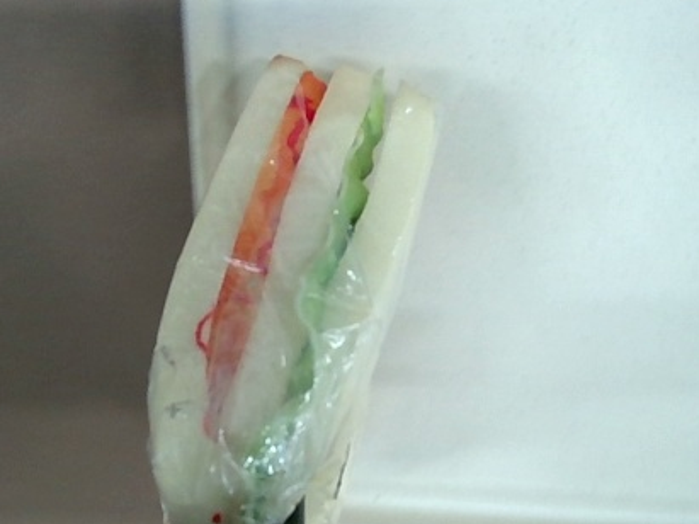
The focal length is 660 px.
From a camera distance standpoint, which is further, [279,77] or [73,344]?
[73,344]

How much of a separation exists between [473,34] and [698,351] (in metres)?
0.14

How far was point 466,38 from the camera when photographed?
0.20 metres

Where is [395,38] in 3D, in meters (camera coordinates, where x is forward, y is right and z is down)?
(0.196, 0.013, -0.065)

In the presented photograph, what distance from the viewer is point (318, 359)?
130 millimetres

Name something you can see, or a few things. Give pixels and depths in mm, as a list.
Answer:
- cream tray (599, 220): 215 mm
- sandwich (295, 271): 137 mm

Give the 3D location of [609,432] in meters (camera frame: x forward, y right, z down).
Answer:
(0.247, 0.098, 0.064)

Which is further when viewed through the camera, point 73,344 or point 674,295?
point 73,344

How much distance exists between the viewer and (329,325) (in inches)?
5.25

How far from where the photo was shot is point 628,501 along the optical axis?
0.26m

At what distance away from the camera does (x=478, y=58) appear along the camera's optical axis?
0.648 ft

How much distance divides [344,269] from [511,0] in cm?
10.2

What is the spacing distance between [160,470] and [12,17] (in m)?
0.15

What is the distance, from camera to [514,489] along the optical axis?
0.851 feet

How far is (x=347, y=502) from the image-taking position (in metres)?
0.27

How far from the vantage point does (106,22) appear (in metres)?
0.20

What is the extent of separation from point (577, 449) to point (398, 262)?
0.477ft

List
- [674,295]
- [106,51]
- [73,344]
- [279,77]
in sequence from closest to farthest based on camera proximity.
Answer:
1. [279,77]
2. [106,51]
3. [674,295]
4. [73,344]
